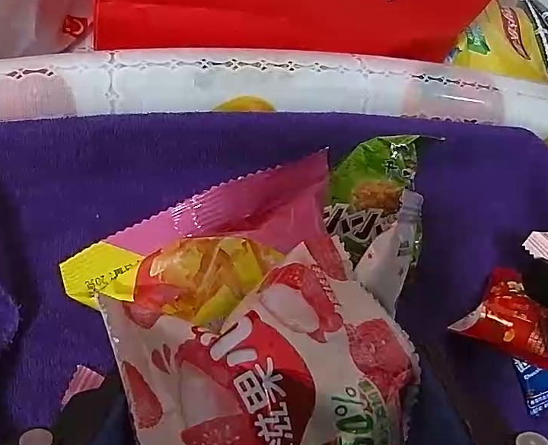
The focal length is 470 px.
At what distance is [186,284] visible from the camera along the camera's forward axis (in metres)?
0.137

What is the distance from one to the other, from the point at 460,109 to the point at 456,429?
219 millimetres

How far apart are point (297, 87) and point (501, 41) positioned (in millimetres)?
223

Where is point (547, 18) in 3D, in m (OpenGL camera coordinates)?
(0.254, 0.192, -0.354)

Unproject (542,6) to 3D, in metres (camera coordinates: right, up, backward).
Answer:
(0.258, 0.211, -0.365)

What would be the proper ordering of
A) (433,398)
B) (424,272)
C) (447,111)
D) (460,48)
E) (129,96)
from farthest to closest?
(460,48)
(447,111)
(424,272)
(129,96)
(433,398)

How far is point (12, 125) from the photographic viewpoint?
168 mm

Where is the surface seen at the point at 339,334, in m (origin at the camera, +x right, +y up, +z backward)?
(0.015, -0.025, -0.103)

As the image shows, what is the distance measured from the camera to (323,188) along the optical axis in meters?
0.172

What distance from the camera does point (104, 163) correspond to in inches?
7.45

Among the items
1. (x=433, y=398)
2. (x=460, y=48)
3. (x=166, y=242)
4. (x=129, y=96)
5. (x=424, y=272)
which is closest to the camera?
(x=433, y=398)

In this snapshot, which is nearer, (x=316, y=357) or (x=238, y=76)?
(x=316, y=357)

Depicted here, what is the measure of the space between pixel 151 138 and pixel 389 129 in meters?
0.119

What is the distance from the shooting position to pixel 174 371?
95 millimetres

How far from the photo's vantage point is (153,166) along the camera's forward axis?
0.198 meters

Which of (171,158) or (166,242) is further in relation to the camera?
(171,158)

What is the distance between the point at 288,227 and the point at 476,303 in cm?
12.9

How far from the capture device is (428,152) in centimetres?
25.3

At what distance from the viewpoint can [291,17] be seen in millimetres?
237

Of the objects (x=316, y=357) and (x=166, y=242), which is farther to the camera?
(x=166, y=242)

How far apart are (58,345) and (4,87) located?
0.351 ft

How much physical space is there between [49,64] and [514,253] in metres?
0.261

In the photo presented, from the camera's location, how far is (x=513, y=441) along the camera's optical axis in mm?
67
